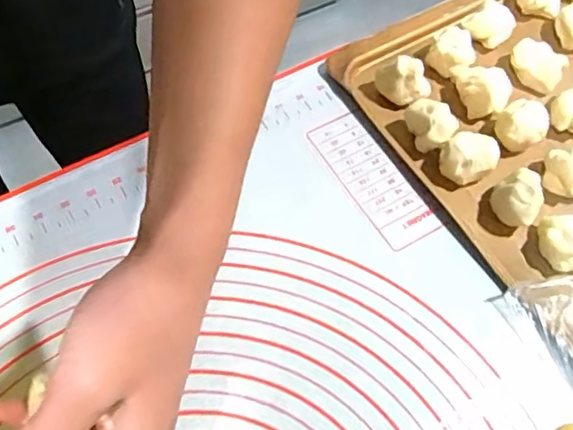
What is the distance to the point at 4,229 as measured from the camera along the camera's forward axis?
382 mm

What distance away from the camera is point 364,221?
401 millimetres

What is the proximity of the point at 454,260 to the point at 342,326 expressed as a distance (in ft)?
0.301

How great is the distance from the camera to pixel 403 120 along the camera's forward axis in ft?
1.430

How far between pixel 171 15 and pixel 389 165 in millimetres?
200

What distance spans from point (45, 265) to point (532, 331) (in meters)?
0.323

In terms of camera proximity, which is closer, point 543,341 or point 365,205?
point 543,341

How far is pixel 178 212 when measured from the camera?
24.3 centimetres

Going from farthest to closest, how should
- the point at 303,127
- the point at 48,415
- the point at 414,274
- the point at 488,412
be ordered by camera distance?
the point at 303,127 > the point at 414,274 > the point at 488,412 > the point at 48,415

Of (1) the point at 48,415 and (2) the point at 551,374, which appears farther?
(2) the point at 551,374

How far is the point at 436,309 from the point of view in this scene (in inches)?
14.52

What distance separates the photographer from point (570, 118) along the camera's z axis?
0.421 metres

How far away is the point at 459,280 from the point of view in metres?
0.378

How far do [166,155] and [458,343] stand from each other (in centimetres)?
22.1

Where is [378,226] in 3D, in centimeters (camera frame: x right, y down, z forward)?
(6.6, 0.9, 40.0)

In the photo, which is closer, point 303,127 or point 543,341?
point 543,341

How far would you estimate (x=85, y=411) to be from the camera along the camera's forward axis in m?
0.203

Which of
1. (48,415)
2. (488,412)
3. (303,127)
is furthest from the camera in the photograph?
(303,127)

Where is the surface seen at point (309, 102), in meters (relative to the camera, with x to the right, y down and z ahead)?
(0.019, -0.090, 0.456)

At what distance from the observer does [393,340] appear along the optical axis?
357 mm

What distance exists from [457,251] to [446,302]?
3.9 cm

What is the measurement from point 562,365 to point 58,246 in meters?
0.339

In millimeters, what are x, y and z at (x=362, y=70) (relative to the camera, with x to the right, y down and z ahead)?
(62, -117, 464)
